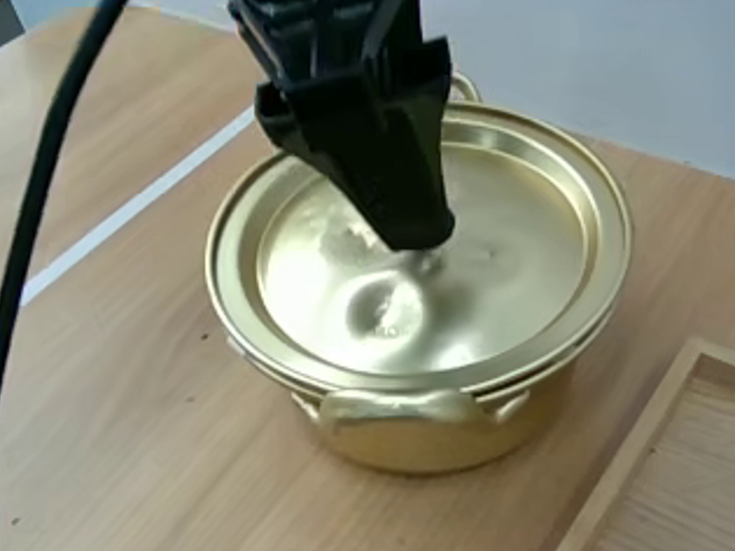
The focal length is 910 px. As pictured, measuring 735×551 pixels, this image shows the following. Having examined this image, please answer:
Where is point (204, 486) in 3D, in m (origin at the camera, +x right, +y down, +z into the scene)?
(-0.069, 0.090, 0.386)

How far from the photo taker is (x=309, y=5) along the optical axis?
9.91 inches

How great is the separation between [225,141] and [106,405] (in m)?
0.209

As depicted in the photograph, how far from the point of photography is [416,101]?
289 millimetres

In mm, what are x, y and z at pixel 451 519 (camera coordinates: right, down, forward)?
(34, 99, 358)

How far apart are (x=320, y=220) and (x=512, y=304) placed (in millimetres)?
94

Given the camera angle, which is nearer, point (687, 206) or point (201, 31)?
point (687, 206)

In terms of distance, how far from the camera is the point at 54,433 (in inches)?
16.49

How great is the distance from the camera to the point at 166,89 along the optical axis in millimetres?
633

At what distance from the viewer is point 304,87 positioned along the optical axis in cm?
24.5

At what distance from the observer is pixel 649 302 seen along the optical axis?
43.6 centimetres

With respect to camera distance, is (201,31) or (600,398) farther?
(201,31)

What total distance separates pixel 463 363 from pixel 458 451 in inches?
1.87

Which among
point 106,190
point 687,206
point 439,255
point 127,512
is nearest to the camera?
point 439,255

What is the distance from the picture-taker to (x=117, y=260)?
50.6 centimetres

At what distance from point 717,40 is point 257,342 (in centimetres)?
28.5

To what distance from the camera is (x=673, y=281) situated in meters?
0.444

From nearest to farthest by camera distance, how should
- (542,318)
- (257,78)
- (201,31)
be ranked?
(542,318) < (257,78) < (201,31)

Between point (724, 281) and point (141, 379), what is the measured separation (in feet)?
0.946

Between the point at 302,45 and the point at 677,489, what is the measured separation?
22.3 centimetres

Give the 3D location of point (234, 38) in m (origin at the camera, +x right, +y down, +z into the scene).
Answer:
(-0.091, -0.164, 0.675)

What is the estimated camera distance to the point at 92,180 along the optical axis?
56.5cm
